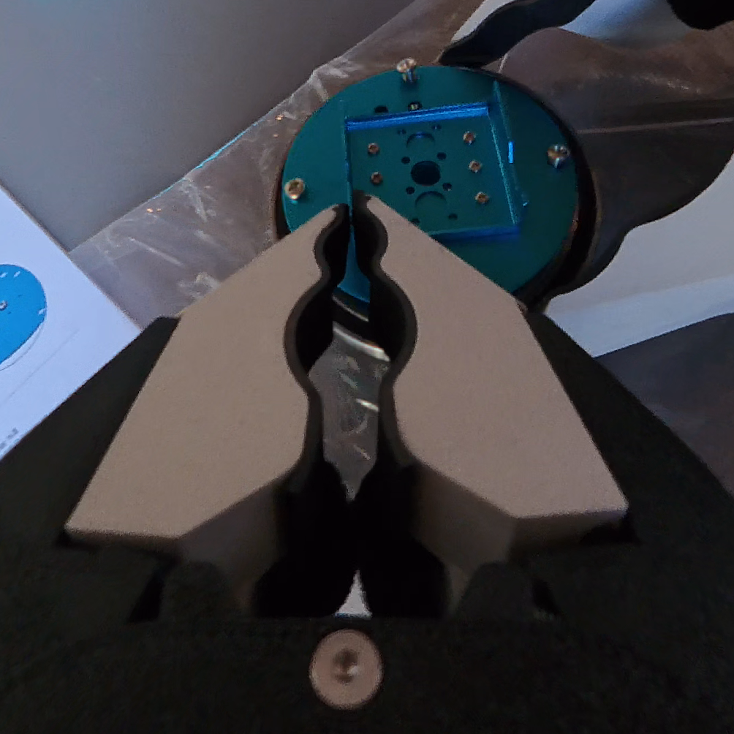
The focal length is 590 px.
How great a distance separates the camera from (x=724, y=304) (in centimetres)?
11.7

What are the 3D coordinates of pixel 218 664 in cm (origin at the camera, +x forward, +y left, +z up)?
(5.5, 1.3, -2.4)

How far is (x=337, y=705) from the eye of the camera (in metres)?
0.054

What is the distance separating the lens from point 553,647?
57mm

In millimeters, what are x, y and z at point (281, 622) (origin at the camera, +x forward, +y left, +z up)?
(58, 8, -22)

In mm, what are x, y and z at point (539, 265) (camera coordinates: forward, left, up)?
(151, -45, 29)

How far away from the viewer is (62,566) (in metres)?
0.065

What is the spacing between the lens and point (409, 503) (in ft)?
0.249

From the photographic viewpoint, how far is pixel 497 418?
81 millimetres

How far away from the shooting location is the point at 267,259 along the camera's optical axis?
0.352 ft

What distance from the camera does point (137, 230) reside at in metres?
0.187

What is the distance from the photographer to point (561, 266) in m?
0.156

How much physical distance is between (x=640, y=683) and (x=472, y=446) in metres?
0.029
